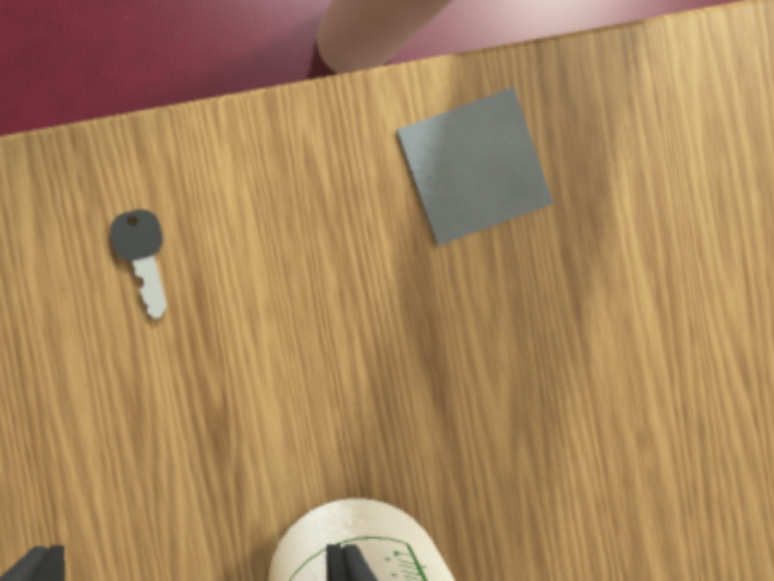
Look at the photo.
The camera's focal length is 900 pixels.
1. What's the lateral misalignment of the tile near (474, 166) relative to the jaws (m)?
About 0.088 m right, I think.
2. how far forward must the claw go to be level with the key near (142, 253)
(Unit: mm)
About 203 mm along the axis.
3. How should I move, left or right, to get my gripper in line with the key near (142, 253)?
Left, I think.
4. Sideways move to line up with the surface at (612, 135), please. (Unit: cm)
About 14.1 cm right, I think.
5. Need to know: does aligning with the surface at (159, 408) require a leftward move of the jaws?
Yes
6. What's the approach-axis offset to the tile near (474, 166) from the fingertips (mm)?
208 mm more.
